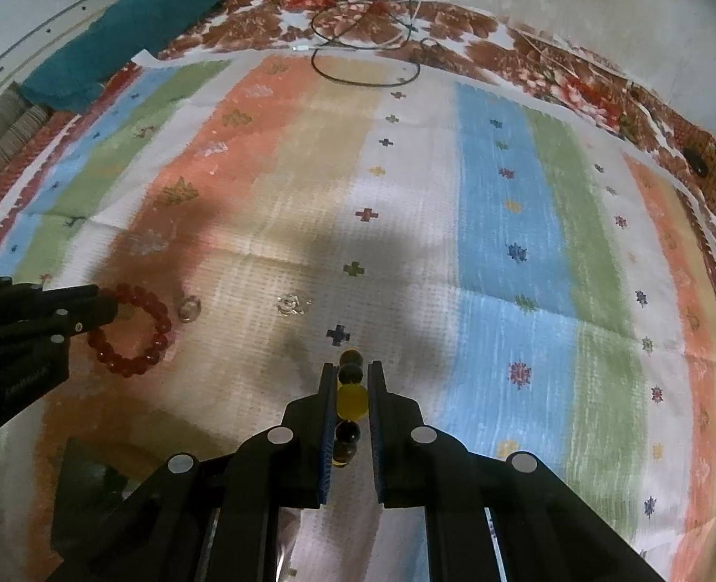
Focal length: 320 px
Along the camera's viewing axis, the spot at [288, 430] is 8 cm out.
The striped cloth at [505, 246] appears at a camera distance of 27 cm.
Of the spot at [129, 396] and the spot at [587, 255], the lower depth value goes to the spot at [129, 396].
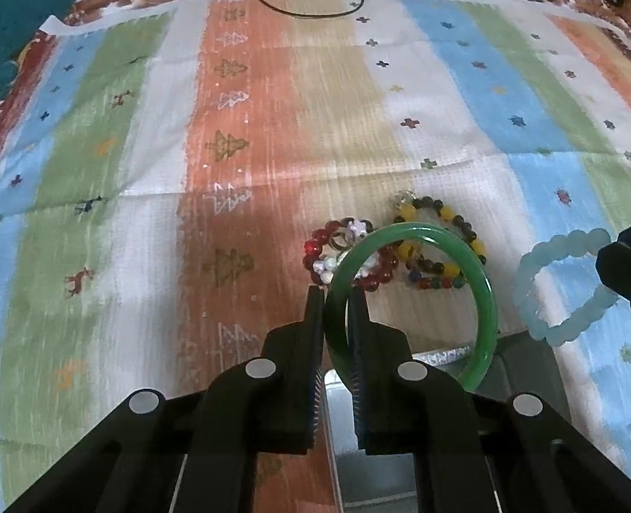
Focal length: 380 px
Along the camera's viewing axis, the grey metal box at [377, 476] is 22 cm out.
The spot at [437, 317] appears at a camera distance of 27 cm.
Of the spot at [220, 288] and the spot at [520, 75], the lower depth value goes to the spot at [220, 288].
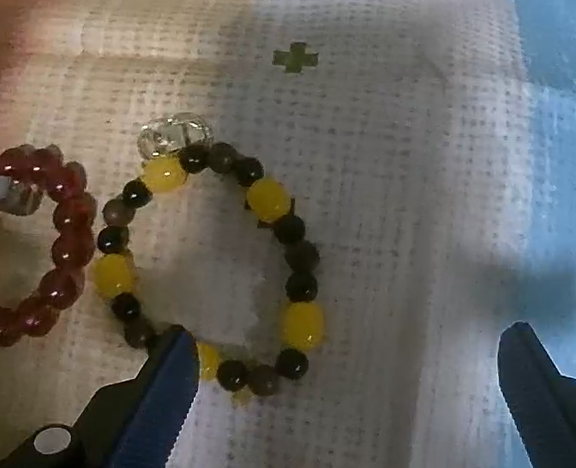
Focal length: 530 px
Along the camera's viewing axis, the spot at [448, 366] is 15 cm out.
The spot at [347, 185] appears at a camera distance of 17 cm.
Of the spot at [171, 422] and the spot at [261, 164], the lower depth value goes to the spot at [171, 422].
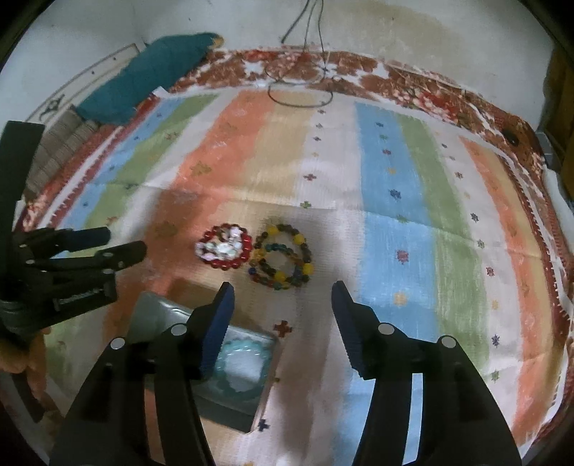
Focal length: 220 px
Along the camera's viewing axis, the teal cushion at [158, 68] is 53 cm out.
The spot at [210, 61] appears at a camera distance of 66 cm.
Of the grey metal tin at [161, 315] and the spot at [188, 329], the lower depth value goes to the spot at [188, 329].
